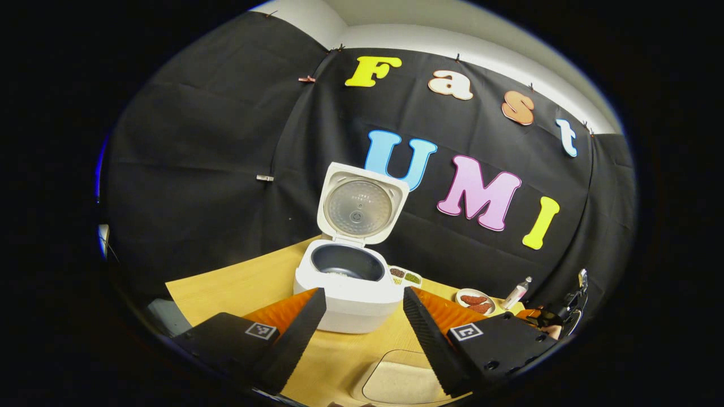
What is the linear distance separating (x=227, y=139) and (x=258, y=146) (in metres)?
0.197

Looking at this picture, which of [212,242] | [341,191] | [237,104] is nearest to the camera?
[341,191]

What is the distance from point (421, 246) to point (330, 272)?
0.480 meters

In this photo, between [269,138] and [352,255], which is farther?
[269,138]

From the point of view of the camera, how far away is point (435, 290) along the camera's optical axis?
610 mm

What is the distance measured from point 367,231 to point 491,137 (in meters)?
0.753

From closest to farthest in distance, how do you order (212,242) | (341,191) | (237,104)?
1. (341,191)
2. (237,104)
3. (212,242)

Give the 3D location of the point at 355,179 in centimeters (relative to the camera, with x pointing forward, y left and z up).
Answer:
(48.1, 2.1, 8.5)

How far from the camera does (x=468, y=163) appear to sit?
694 mm

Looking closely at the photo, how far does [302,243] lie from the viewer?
766mm

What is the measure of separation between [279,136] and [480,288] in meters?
1.449

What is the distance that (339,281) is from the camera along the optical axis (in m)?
0.308

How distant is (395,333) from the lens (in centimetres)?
36.2

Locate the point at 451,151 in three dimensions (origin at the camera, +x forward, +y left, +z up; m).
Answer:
(0.715, -0.401, 0.289)

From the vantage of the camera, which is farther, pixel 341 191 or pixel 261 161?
pixel 261 161

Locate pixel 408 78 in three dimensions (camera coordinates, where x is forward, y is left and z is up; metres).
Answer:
(0.707, -0.239, 0.782)

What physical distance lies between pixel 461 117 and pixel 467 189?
0.398 metres

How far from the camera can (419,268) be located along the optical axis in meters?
0.812

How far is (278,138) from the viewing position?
0.886m

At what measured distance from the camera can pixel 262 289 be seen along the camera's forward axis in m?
0.407

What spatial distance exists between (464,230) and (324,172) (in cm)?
76.9

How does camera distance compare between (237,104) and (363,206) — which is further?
(237,104)

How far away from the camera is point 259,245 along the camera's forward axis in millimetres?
993
